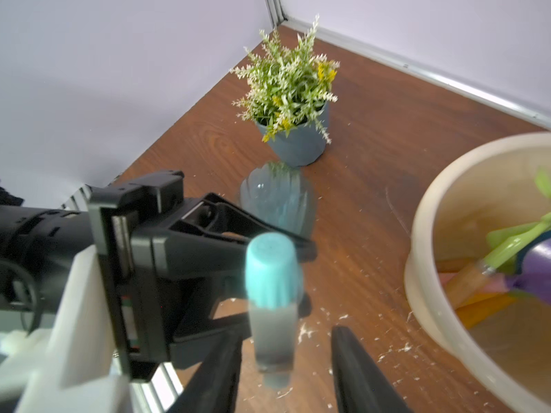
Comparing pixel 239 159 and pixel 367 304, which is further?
pixel 239 159

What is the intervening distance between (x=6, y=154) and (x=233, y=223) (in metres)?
0.639

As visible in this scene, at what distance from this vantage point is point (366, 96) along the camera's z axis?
52.3 cm

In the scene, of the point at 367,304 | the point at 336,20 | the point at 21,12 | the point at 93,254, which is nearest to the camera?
the point at 93,254

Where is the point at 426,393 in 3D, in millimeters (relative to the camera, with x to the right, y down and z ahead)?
(194, 225, 298)

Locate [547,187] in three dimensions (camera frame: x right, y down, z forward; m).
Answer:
(0.256, -0.017, 0.220)

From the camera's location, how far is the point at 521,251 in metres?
0.231

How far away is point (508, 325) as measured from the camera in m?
0.301

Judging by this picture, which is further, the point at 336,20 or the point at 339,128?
the point at 336,20

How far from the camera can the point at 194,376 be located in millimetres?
68

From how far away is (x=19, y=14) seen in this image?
1.304ft

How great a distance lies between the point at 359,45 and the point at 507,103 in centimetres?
32.1

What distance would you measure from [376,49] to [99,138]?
70.1cm

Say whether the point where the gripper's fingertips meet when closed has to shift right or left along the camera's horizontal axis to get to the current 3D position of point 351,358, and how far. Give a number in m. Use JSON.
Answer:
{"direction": "right", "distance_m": 0.020}

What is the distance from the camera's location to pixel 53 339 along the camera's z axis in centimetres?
7.3

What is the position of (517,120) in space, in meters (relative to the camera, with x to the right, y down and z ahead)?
(0.431, -0.143, 0.416)

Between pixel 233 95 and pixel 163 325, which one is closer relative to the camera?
pixel 163 325

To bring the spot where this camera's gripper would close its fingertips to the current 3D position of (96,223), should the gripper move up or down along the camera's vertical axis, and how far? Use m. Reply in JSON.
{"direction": "up", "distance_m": 0.045}

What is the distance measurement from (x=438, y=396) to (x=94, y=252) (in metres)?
0.403

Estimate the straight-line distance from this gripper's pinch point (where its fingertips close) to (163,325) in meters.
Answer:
0.063

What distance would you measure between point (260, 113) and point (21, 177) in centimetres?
57.3

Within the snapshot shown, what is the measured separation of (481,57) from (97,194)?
1.905ft

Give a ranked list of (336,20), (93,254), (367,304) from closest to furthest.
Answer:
1. (93,254)
2. (367,304)
3. (336,20)

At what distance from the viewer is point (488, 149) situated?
22.1 centimetres

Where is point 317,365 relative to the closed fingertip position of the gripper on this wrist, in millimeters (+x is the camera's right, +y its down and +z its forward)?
(57, 166, 244)

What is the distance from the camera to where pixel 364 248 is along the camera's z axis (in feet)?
1.276

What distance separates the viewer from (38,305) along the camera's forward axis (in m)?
0.116
